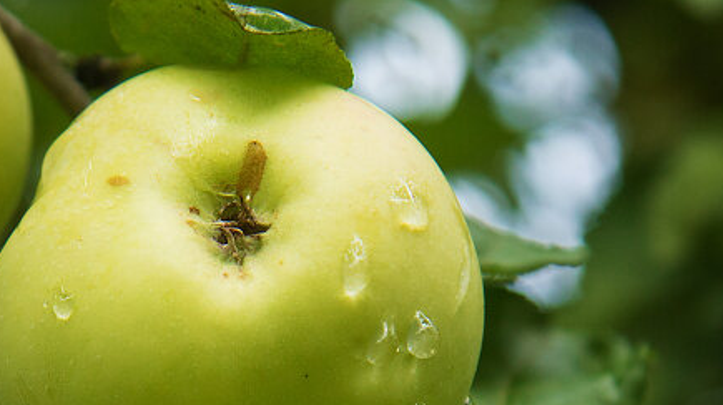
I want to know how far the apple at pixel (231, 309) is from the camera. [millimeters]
304 millimeters

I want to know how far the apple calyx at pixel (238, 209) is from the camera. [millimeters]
318 millimeters

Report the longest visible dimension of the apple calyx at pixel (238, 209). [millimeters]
18 millimeters

